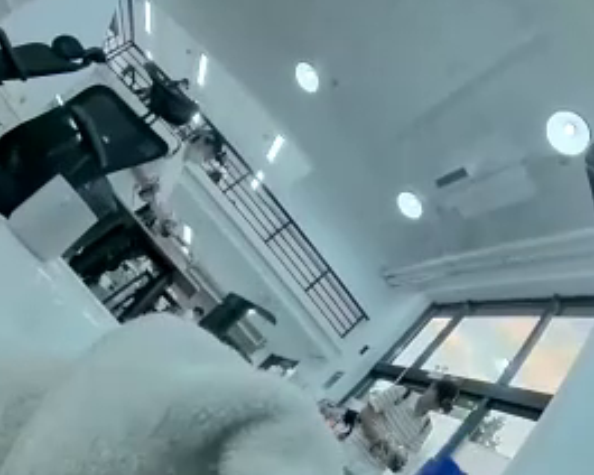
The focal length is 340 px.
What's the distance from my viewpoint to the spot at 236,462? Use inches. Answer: The spot at 236,462 sits about 2.6in away.
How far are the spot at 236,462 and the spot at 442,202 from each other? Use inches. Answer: I'd say 291.1in.
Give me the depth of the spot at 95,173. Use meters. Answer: Depth: 1.190m.
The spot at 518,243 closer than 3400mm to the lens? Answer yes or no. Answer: No.
